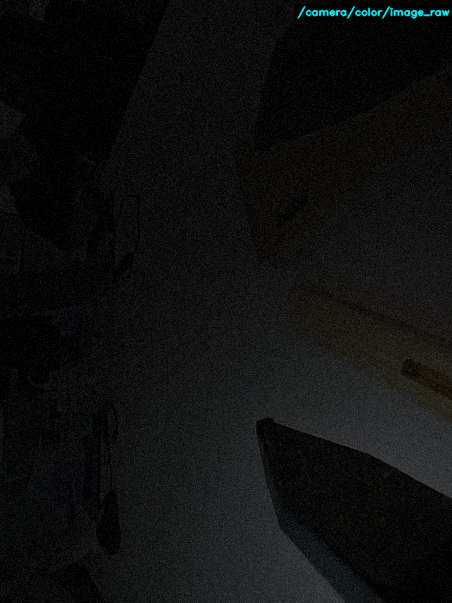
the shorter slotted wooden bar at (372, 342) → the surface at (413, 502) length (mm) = 116
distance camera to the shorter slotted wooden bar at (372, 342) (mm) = 169
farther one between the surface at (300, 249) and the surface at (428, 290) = surface at (300, 249)
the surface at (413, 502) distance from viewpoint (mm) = 60
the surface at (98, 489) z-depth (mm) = 698
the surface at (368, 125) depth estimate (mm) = 176
